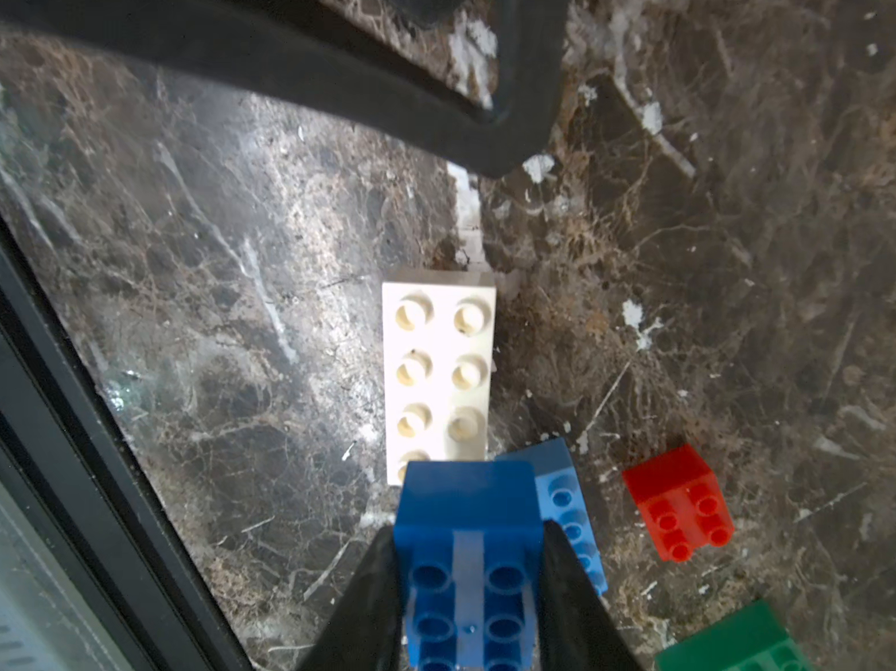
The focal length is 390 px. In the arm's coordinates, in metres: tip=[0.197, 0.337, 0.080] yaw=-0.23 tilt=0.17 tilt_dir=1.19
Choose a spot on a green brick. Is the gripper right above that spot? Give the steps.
Green brick: at (743, 644)
Going straight down, the gripper lands at: (471, 546)
Gap right in the image ≈ 0.135 m
Gap up in the image ≈ -0.117 m
Image right, in the arm's axes = (cos(yaw), sin(yaw)) = (cos(-0.23), sin(-0.23)) = (0.974, -0.228)
Image up, in the arm's axes = (-sin(yaw), cos(yaw)) = (0.228, 0.974)
Move = gap right * image right + gap up * image up = 0.135 * (0.974, -0.228) + (-0.117) * (0.228, 0.974) = (0.105, -0.145) m
Target = tip + move = (0.197, 0.337) + (0.105, -0.145) = (0.302, 0.192) m
Length of the move = sqrt(0.105^2 + (-0.145)^2) = 0.179 m
Lined up (within 0.02 m)? 0.179 >= 0.02, so no
